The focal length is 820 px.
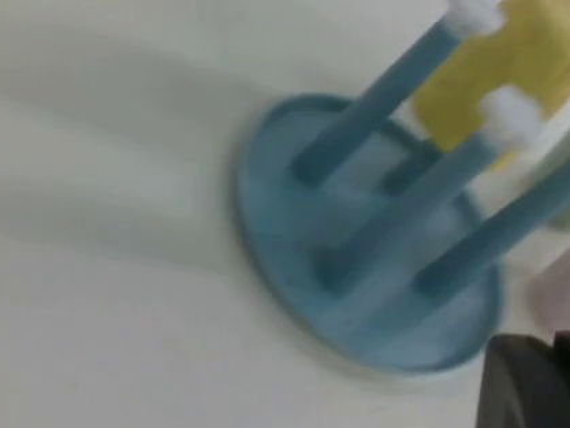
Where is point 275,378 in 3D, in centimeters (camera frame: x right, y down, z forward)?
(-0.5, 8.1, 41.1)

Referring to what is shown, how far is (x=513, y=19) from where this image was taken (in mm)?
439

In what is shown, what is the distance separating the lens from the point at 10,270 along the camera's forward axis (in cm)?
36.7

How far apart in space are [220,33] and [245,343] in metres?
0.23

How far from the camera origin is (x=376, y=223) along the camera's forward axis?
0.44 m

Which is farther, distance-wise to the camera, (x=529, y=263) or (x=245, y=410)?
(x=529, y=263)

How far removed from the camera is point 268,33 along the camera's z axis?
575 mm

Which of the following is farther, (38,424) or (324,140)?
(324,140)

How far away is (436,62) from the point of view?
0.43 m

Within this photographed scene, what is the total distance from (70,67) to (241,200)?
12.3 centimetres

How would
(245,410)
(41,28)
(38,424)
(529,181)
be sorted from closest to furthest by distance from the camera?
(38,424)
(245,410)
(41,28)
(529,181)

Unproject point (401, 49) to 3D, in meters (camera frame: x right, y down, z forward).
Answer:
(0.091, -0.129, 0.652)

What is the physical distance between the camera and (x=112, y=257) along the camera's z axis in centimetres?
40.0

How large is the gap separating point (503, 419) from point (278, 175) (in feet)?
1.28

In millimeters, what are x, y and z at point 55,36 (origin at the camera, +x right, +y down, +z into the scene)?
(-132, -103, 466)

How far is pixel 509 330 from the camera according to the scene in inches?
20.72

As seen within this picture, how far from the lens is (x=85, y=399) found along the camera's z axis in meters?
0.35

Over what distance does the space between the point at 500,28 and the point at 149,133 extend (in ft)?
0.65

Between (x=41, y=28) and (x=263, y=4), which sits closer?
(x=41, y=28)

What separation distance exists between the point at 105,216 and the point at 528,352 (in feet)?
1.08

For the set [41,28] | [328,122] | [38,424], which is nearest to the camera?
[38,424]

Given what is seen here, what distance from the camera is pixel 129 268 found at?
401 millimetres

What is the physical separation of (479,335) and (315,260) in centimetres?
11.2
